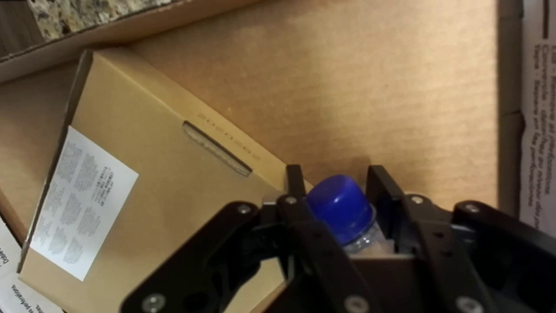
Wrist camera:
closest between the spot at (142, 166) and the spot at (451, 213) = spot at (451, 213)
distance to the spot at (24, 124) minus distance to the spot at (191, 116) (centimeters) = 6.3
camera range to the shallow brown cardboard tray @ (404, 91) (centimeters) = 16.2
nearer item, the spot at (147, 141) vs the spot at (29, 99) = spot at (147, 141)
